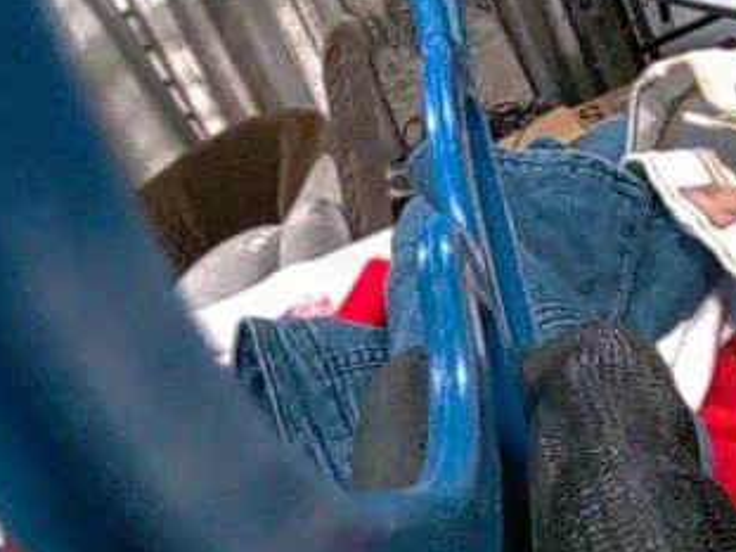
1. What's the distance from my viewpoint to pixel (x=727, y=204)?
~38.4 centimetres.
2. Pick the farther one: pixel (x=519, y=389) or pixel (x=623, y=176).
Pixel (x=623, y=176).
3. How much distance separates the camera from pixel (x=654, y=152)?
~42.2 centimetres.
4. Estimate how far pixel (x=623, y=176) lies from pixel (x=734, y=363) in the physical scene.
~9.9 centimetres.
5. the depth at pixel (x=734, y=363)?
~37.6 centimetres.
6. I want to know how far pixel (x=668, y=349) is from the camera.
~39.1 centimetres.
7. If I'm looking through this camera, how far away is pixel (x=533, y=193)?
~42.1 centimetres.
